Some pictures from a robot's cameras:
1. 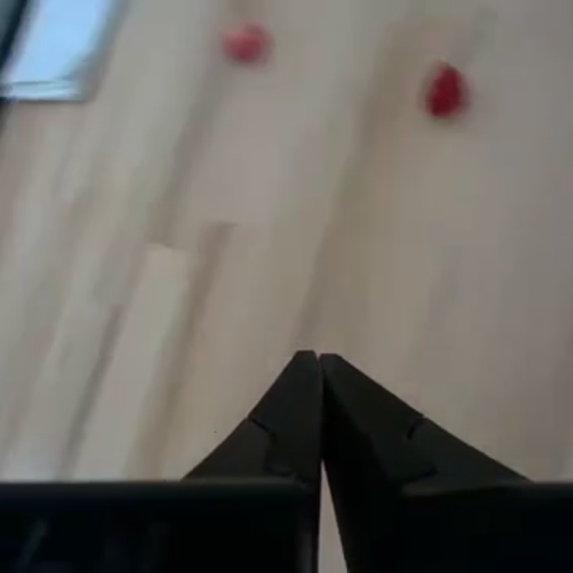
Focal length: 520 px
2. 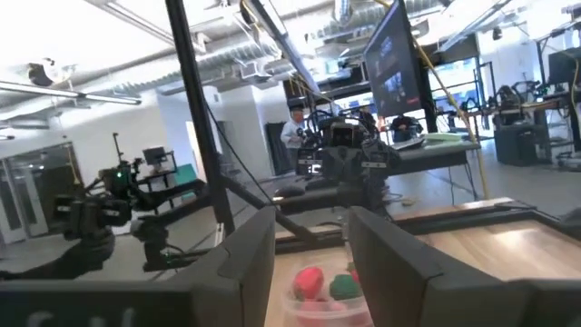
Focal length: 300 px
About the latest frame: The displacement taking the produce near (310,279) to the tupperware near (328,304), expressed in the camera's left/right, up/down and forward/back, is 2.4 centimeters right, 2.3 centimeters down and 4.2 centimeters back.
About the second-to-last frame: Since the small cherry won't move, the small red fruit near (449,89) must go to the left in the image to meet it.
